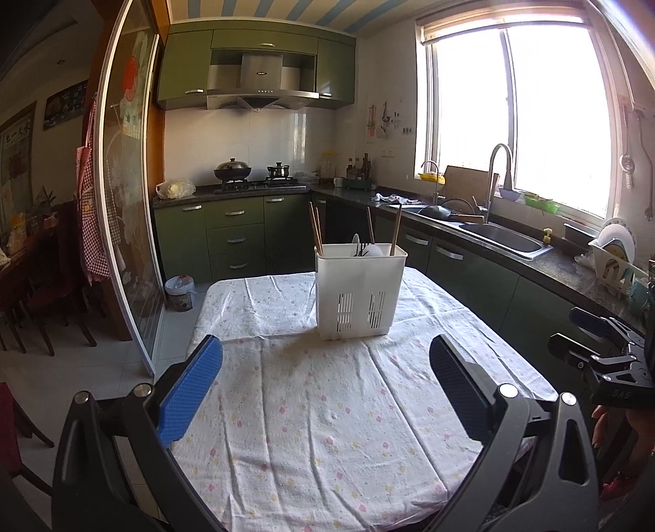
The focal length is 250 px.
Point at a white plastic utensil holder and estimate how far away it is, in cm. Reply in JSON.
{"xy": [359, 291], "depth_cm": 39.5}
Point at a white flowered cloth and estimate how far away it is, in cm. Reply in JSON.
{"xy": [328, 429], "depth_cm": 26.7}
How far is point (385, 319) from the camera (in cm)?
43.1
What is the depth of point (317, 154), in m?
2.444
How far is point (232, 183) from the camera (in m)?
1.949
